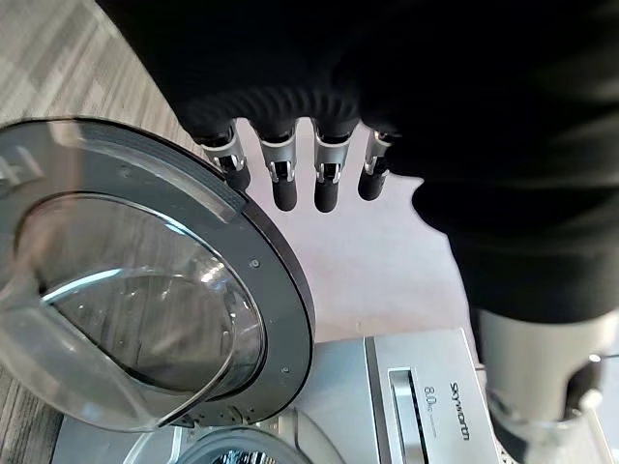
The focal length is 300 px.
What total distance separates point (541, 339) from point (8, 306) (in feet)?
1.502

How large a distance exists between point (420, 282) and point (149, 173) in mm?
806

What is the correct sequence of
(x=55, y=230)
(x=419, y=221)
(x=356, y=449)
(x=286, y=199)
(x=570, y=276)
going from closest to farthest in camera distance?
(x=570, y=276), (x=286, y=199), (x=55, y=230), (x=356, y=449), (x=419, y=221)

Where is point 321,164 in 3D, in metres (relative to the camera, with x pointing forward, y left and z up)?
(0.127, -0.002, 0.036)

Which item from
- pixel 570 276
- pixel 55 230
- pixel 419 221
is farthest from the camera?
pixel 419 221

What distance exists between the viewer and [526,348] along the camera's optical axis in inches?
2.83

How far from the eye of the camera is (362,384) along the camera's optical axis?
400mm

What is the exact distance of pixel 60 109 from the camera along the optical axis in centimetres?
63.3

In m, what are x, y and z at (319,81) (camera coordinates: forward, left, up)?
(0.061, -0.001, 0.034)

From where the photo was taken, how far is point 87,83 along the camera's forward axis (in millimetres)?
695

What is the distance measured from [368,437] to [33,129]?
44.4cm

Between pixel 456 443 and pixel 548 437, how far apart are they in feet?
1.070

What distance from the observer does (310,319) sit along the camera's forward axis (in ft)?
0.962

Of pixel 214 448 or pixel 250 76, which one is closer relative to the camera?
pixel 250 76

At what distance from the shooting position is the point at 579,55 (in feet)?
0.134

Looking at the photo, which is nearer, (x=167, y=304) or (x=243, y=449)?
(x=167, y=304)

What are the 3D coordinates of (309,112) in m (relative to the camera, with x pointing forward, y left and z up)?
(0.069, 0.001, 0.031)

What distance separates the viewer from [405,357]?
40.0 centimetres

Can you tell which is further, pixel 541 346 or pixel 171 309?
pixel 171 309

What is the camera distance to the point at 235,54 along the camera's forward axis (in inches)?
2.28

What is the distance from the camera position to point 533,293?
0.064 meters

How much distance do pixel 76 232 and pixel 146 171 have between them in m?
0.111

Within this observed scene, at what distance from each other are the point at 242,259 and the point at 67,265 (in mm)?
182
